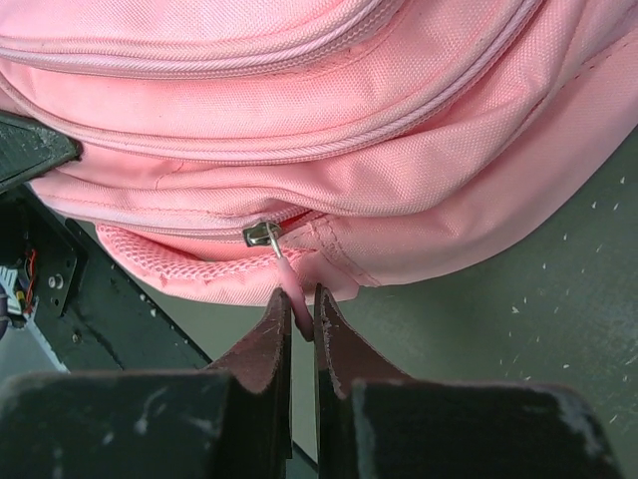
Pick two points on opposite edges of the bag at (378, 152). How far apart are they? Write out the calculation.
Physical span: about 22.7 cm
Opposite edges: (84, 152), (611, 152)
Span in pixels = 611 - 84 = 527 px
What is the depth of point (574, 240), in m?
0.156
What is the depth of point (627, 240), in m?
0.147
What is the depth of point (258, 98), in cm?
12.3
